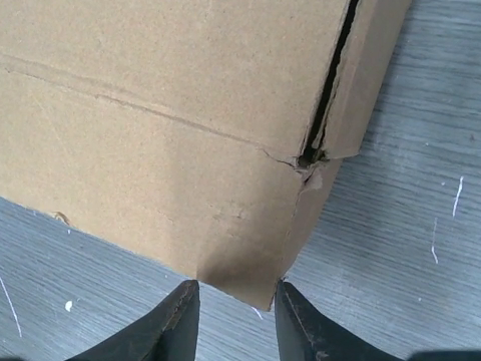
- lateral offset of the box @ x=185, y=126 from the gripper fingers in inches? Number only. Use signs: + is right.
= -0.6
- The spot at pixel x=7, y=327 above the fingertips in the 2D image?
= no
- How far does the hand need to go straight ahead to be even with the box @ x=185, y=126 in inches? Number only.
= 1.2
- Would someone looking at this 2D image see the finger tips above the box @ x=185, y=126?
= no
